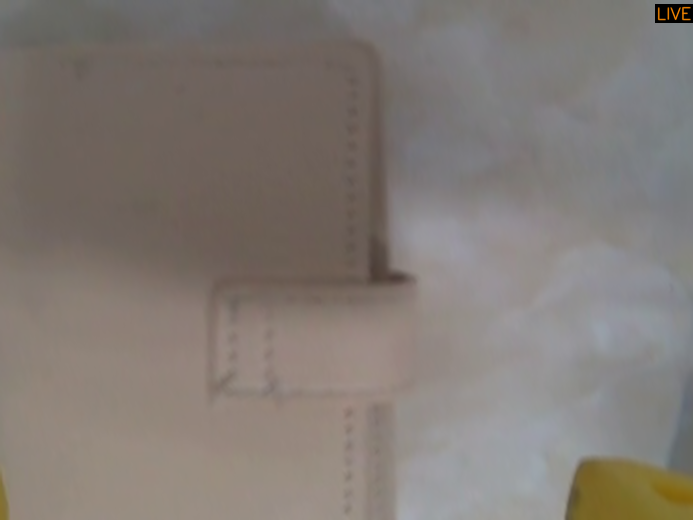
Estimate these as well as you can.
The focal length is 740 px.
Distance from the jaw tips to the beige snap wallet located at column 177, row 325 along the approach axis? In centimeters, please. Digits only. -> 4.1
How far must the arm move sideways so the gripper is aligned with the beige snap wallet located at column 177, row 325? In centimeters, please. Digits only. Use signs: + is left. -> 1.9
